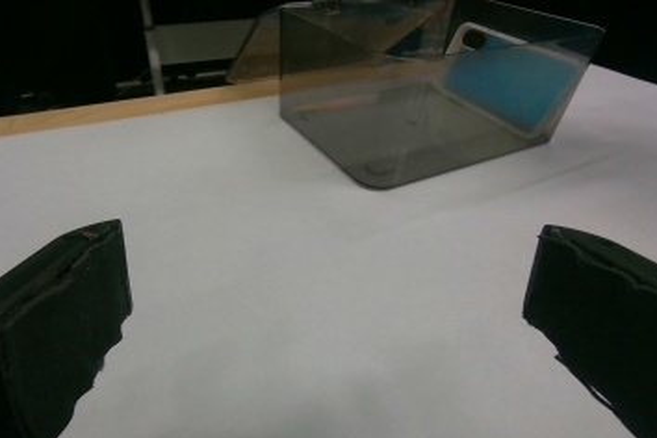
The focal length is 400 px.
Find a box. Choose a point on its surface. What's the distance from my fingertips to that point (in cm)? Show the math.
Where the fingertips would meet: at (323, 249), depth ≈ 11.4 cm
Box: at (437, 95), depth ≈ 27.2 cm
Forward = object depth - fingertip depth = 27.2 - 11.4 = 15.8 cm
Right of the fingertips ≈ 9.0 cm
Down from the fingertips ≈ -9.4 cm
Distance = √(forward² + right² + down²) = √(15.8² + 9.0² + (-9.4)²) = 20.5 cm
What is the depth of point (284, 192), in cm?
30.2
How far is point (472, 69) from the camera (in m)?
0.27
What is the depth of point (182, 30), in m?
1.59
